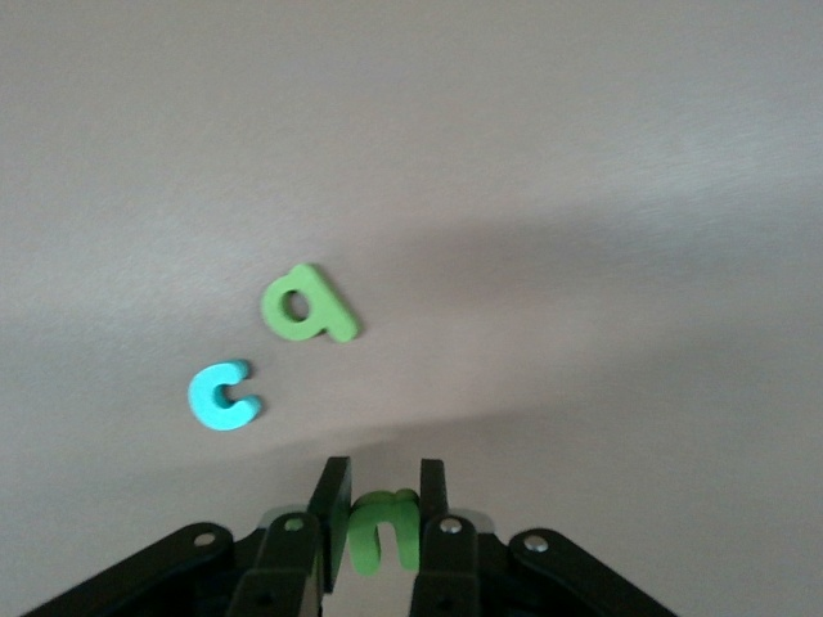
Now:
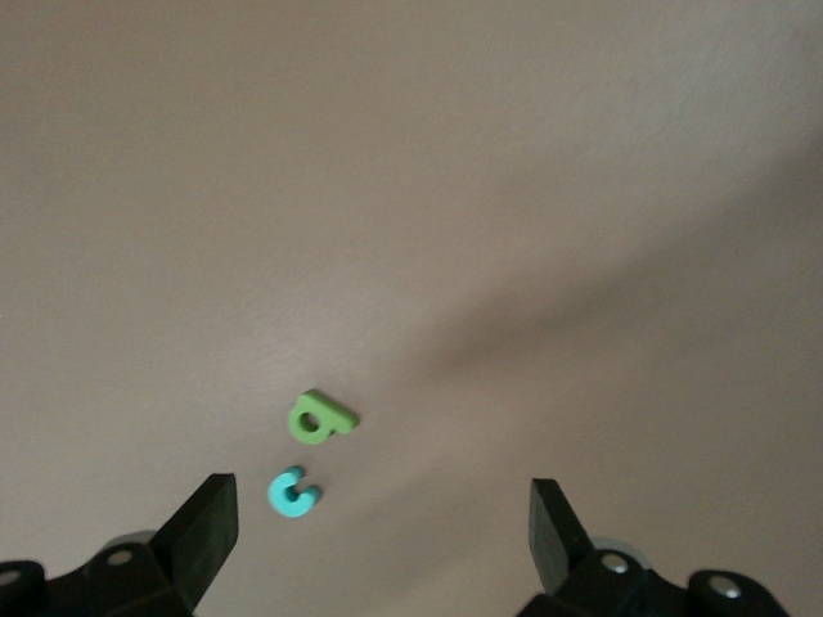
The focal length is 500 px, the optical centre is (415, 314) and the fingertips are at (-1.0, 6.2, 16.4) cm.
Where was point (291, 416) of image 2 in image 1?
[274, 288]
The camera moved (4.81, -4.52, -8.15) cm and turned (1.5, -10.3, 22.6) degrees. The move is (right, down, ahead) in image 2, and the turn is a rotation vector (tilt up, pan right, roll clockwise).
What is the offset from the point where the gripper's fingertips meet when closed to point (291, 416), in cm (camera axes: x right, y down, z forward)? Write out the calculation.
Match in image 1: (274, 288)
Lens distortion: small
Corrected for the turn = (274, 288) rotated by (-1.5, 10.3, -22.6) degrees = (368, 339)
Parallax in x = 368 - 291 = 77 px
Pixels from centre = 368 - 415 = -47 px
Depth = (focal length * move right - pixels from centre * move ahead) / parallax = (500 * 4.81 - (-47) * (-8.15)) / 77 = (2405 - 383.05) / 77 = 2021.95 / 77 = 26.3 cm
Right of the camera = (x - centre x) * depth / focal length = (291 - 415) * 26.3 / 500 = -6.5 cm
Down from the camera = (y - centre y) * depth / focal length = (416 - 314) * 26.3 / 500 = 5.4 cm
Offset = (right, down, depth) - fingertips = (-6.5, 5.4, 26.3) - (-1.0, 6.2, 16.4) = (-5.5, -0.8, 9.9) cm
Between the fingers? no
